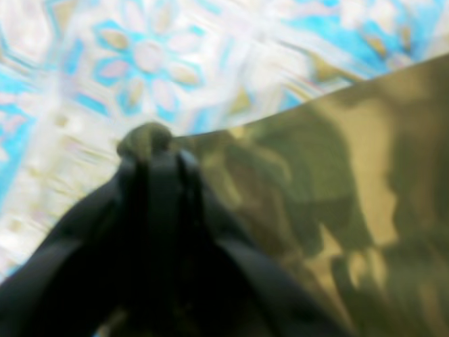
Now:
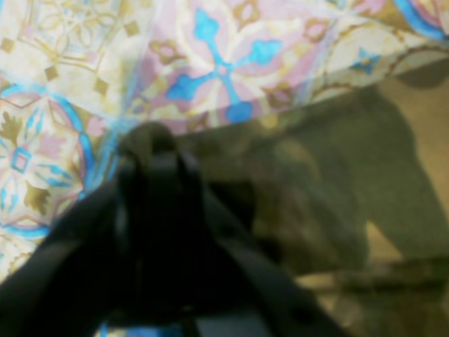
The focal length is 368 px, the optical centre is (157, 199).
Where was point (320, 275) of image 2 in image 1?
out of view
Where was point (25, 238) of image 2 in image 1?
out of view
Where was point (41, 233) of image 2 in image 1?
out of view
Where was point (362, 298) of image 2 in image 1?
out of view
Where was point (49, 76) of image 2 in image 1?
hidden
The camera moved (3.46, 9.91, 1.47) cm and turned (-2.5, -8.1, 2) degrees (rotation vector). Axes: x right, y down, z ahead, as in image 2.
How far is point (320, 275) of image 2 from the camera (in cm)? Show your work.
Same point in image 1: out of view, so can't triangulate
Depth by eye ≈ 16.3 cm
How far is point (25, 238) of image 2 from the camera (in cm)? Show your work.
Same point in image 1: out of view, so can't triangulate
Depth by eye ≈ 22.0 cm
